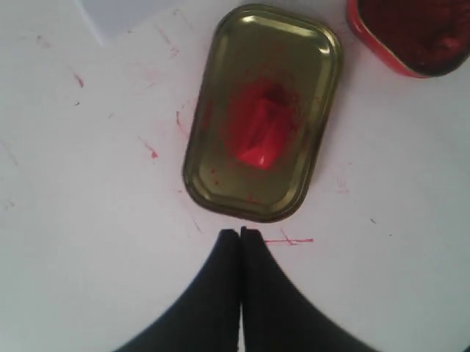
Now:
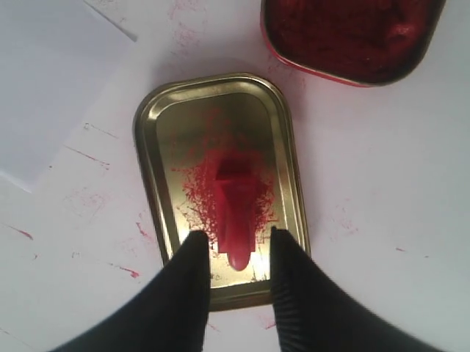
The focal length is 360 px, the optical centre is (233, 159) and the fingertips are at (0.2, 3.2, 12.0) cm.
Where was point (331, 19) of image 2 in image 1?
[404, 13]
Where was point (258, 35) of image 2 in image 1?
[341, 1]
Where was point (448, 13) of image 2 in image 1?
out of view
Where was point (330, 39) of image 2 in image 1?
[397, 27]
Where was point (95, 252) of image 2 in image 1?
[130, 122]
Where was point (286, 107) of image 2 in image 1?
[338, 67]
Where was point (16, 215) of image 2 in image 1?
[78, 60]
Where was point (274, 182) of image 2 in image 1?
[301, 125]
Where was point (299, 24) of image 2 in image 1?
[380, 8]
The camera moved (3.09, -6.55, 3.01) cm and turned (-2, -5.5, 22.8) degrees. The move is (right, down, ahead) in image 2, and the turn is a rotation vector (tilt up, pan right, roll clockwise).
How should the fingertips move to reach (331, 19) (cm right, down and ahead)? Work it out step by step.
Match in image 1: (404, 13)
Lens distortion: small
Corrected for the turn = (404, 13) rotated by (2, 5.5, -22.8) degrees = (372, -74)
Parallax in y = -74 − 19 = -93 px
Pixels from centre = -74 − 159 = -233 px
Depth = (focal length × move down − pixels from centre × move ahead) / parallax = (360 × (-6.55) − (-233) × 3.01) / (-93) = (-2358 − (-701.33)) / (-93) = -1656.67 / (-93) = 17.8 cm
Right of the camera = (x − centre x) × depth / focal length = (331 − 233) × 17.8 / 360 = 4.8 cm
Down from the camera = (y − centre y) × depth / focal length = (19 − 159) × 17.8 / 360 = -6.9 cm
Offset = (right, down, depth) − fingertips = (4.8, -6.9, 17.8) − (0.2, 3.2, 12.0) = (4.6, -10.1, 5.8) cm
If I closed now, would that point be between the fingertips? no
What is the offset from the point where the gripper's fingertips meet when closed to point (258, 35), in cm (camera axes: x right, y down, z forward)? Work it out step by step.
Match in image 1: (341, 1)
Lens distortion: small
Corrected for the turn = (341, 1) rotated by (2, 5.5, -22.8) degrees = (305, -56)
Parallax in y = -56 − 35 = -91 px
Pixels from centre = -56 − 159 = -215 px
Depth = (focal length × move down − pixels from centre × move ahead) / parallax = (360 × (-6.55) − (-215) × 3.01) / (-91) = (-2358 − (-647.15)) / (-91) = -1710.85 / (-91) = 18.8 cm
Right of the camera = (x − centre x) × depth / focal length = (258 − 233) × 18.8 / 360 = 1.3 cm
Down from the camera = (y − centre y) × depth / focal length = (35 − 159) × 18.8 / 360 = -6.5 cm
Offset = (right, down, depth) − fingertips = (1.3, -6.5, 18.8) − (0.2, 3.2, 12.0) = (1.1, -9.7, 6.8) cm
If I closed now, would that point be between the fingertips? no
